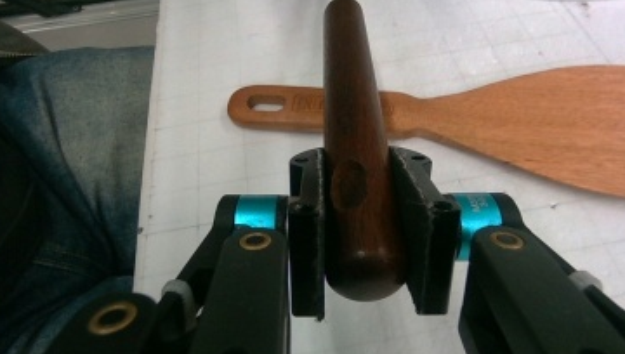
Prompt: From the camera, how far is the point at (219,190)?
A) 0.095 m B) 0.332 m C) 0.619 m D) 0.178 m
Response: D)

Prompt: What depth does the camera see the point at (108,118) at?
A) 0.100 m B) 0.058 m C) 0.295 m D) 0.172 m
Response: C)

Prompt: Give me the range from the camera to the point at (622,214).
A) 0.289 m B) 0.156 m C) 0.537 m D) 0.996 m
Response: B)

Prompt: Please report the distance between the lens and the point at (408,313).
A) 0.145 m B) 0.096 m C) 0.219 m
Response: A)

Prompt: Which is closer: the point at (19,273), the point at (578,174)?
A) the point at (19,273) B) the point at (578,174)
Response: B)

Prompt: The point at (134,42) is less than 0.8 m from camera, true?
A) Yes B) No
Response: B)

